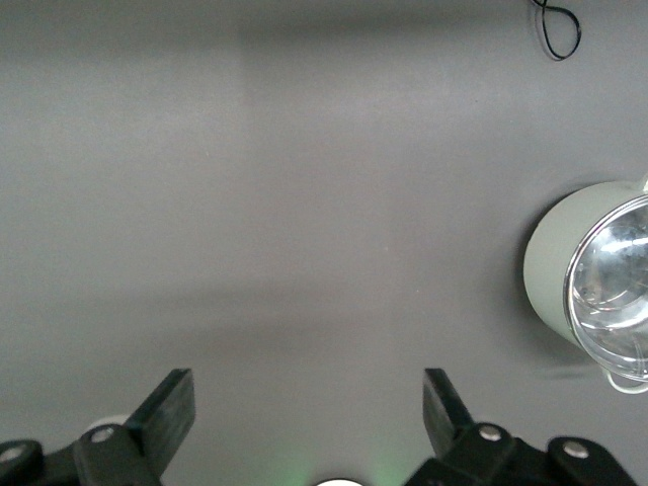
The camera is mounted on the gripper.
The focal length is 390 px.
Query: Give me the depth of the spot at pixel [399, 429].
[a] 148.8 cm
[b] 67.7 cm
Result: [b]
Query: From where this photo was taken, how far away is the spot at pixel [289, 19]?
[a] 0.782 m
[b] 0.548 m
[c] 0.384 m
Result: [b]
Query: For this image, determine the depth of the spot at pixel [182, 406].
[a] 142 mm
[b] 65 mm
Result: [a]
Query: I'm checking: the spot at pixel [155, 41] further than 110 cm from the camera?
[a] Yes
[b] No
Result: [b]
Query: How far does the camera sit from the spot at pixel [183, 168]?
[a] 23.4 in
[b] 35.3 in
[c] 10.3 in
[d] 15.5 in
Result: [a]
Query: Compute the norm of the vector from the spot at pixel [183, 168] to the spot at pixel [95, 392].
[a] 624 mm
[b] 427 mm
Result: [b]
